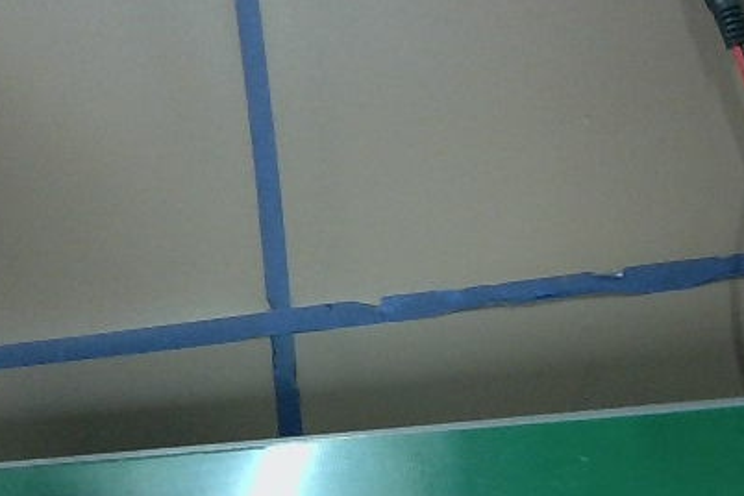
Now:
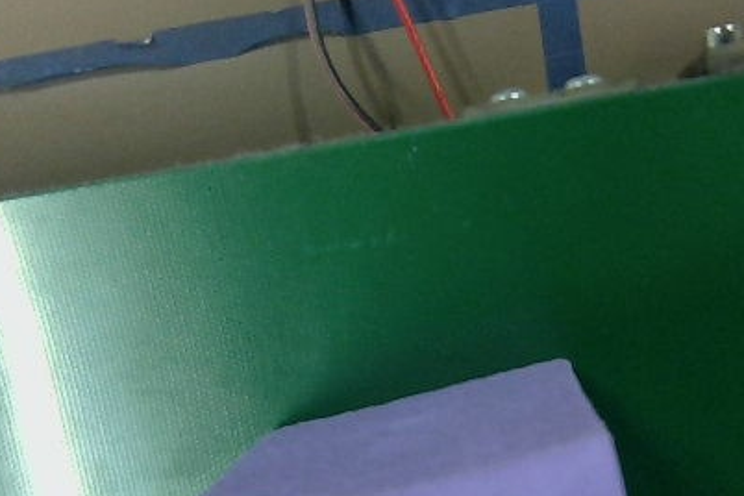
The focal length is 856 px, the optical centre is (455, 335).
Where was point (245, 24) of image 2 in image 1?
[698, 266]
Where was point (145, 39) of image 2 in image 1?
[617, 273]
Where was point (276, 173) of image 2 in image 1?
out of view
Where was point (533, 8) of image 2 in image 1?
out of view
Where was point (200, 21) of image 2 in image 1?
[662, 262]
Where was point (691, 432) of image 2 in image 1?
out of view
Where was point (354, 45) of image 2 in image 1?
out of view
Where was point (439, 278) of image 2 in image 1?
out of view
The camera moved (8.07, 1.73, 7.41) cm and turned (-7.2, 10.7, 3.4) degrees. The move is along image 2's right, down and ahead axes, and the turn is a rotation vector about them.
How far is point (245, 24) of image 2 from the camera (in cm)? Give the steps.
Same point in image 1: (698, 266)
Lens distortion: small
Without the rotation = (698, 266) rotated by (7.2, -10.7, -3.4) degrees = (527, 151)
Disparity in x = 527 - 245 = 282 px
Pixels from centre = 527 - 455 = 72 px
Depth = (focal length * move right - pixels from centre * move ahead) / disparity = (856 * 8.07 - 72 * 7.41) / 282 = (6907.92 - 533.52) / 282 = 6374.4 / 282 = 22.6 cm
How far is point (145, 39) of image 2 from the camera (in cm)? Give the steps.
Same point in image 1: (617, 273)
Lens distortion: small
Without the rotation = (617, 273) rotated by (7.2, -10.7, -3.4) degrees = (449, 160)
Disparity in x = 449 - 145 = 304 px
Pixels from centre = 449 - 455 = -6 px
Depth = (focal length * move right - pixels from centre * move ahead) / disparity = (856 * 8.07 - (-6) * 7.41) / 304 = (6907.92 - (-44.46)) / 304 = 6952.38 / 304 = 22.9 cm
